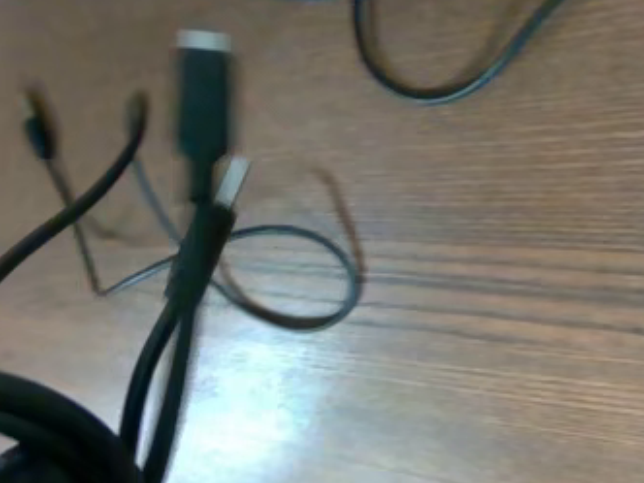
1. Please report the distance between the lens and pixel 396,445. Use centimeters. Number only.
27.1
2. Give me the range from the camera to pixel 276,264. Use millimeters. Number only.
283
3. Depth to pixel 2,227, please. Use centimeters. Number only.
41.0
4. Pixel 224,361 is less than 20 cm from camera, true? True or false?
False
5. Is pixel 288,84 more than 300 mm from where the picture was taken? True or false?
False
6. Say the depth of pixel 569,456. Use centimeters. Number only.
22.2
